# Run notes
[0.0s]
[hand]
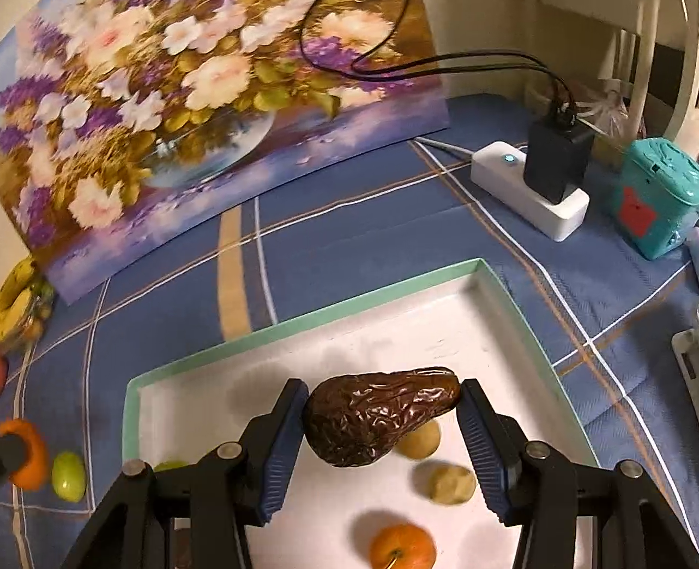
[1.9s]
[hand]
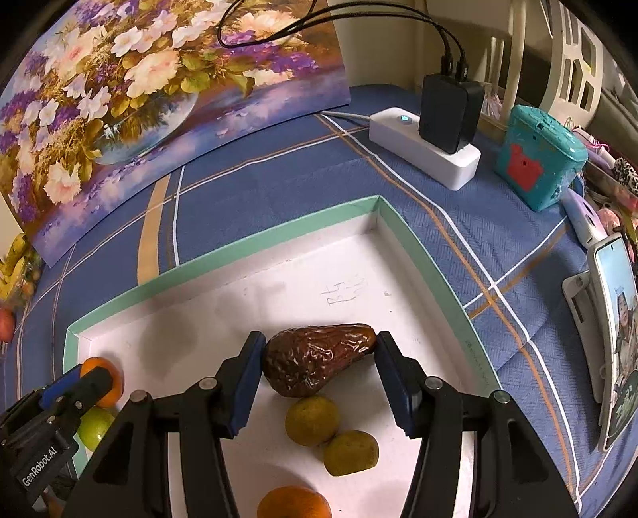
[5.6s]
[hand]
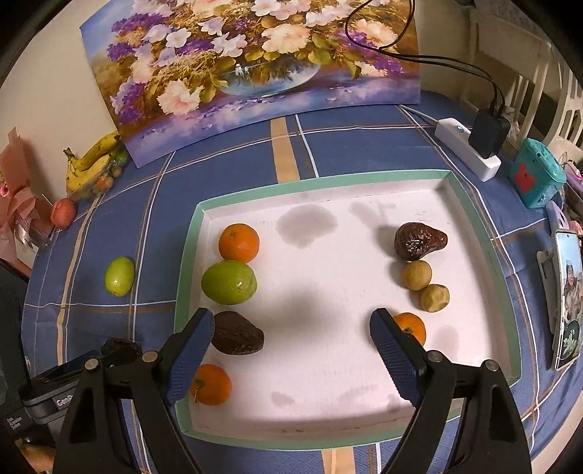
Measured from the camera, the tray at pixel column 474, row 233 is 16.9 cm away.
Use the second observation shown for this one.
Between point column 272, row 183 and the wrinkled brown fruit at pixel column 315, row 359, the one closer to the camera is the wrinkled brown fruit at pixel column 315, row 359.
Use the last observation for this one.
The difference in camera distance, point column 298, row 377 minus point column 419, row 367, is 9.4 cm.
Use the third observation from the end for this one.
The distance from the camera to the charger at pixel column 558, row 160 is 19.6 cm.
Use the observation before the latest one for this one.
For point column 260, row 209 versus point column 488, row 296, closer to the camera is point column 488, row 296.
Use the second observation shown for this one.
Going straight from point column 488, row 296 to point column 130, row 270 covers 28.7 cm.
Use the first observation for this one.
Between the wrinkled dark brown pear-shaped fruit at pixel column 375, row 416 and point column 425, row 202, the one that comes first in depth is the wrinkled dark brown pear-shaped fruit at pixel column 375, row 416.
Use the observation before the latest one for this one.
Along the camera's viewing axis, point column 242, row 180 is 21.6 cm out.
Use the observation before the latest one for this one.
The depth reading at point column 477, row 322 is 12.4 cm.
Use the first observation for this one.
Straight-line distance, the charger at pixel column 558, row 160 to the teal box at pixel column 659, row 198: 9.3 cm.
